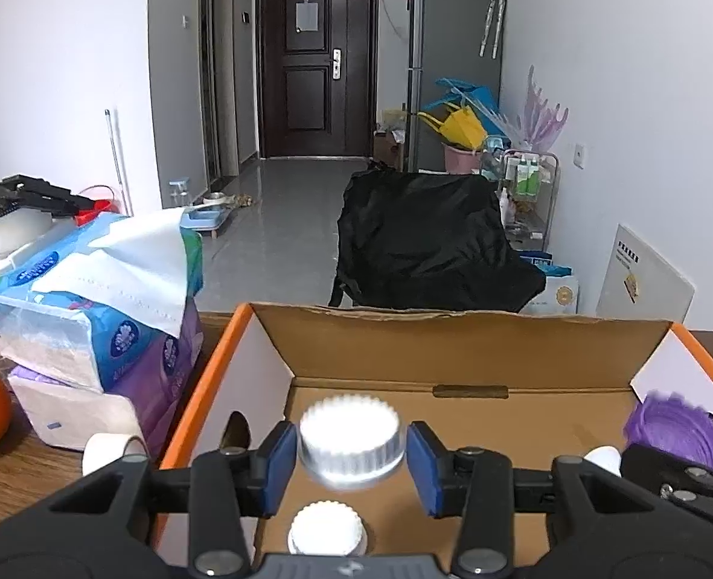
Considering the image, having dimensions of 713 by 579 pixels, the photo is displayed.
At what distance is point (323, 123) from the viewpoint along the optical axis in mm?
4340

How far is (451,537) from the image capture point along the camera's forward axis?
0.220 metres

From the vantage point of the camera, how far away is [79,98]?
210.3 centimetres

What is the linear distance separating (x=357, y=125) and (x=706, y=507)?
4583 millimetres

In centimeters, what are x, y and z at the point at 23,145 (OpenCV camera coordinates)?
(-211.4, -96.5, 220.7)

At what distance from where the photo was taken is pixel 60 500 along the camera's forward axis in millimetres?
66

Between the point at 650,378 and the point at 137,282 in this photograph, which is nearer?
the point at 137,282

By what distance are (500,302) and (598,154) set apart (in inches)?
28.81

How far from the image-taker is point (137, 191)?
2403mm

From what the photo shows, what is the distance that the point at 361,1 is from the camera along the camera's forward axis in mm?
3743

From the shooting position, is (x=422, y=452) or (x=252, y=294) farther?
(x=252, y=294)

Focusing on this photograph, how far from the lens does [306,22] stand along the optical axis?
3.852m

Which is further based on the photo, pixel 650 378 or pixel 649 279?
pixel 649 279

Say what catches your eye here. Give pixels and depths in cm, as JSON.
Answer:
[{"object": "smaller white ribbed cap", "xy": [328, 529], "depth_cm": 20.6}, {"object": "larger white ribbed cap", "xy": [352, 440], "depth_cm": 14.3}]

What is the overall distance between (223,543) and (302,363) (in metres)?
0.261

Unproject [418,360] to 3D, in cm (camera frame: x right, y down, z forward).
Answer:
(4.4, 5.0, 31.6)

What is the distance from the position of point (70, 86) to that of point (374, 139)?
2.808 m

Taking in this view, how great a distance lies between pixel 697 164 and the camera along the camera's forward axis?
0.843 meters
